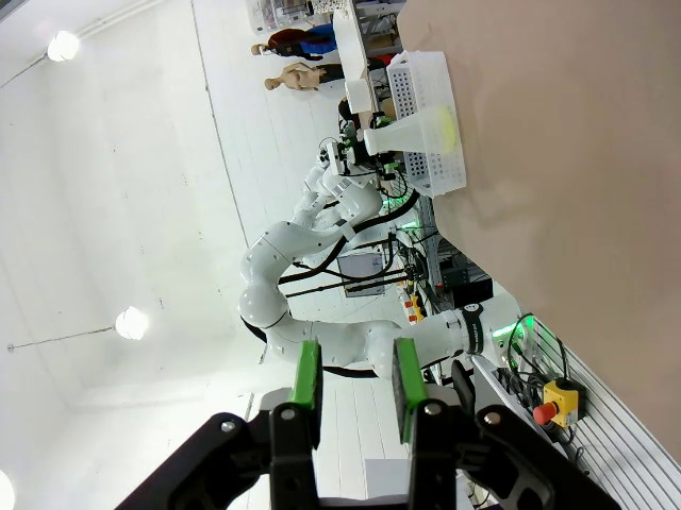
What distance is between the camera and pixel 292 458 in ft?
0.28

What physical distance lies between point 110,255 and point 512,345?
16.239ft

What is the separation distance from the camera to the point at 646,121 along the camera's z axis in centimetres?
22.8

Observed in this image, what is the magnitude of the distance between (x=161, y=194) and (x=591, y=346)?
4749 mm

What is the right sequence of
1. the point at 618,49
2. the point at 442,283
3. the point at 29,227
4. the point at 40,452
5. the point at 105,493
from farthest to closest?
the point at 29,227, the point at 40,452, the point at 105,493, the point at 442,283, the point at 618,49

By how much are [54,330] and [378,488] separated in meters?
4.46

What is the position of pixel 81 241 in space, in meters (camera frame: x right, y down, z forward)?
(-3.456, -0.265, 4.255)

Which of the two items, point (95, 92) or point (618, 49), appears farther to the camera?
point (95, 92)

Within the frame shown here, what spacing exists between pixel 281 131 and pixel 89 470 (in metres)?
4.24

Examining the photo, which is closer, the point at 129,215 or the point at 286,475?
the point at 286,475

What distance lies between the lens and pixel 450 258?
221.3 cm

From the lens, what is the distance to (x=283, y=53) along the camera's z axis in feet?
12.20

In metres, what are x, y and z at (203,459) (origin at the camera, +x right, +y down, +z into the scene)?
(-0.035, 0.049, 0.082)

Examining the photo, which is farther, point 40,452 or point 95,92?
point 95,92

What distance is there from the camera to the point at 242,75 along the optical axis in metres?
4.06

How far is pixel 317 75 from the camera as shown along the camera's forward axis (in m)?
4.26

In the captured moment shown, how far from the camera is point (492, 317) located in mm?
882

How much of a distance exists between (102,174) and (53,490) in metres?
3.67

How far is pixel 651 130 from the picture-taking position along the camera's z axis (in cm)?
22.5

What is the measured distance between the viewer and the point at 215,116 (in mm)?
4136

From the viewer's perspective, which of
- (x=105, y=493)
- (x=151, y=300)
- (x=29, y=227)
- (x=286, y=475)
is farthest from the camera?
(x=151, y=300)

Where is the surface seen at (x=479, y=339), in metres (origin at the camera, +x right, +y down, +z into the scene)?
(0.331, 0.189, 0.881)

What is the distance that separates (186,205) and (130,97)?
1564 mm
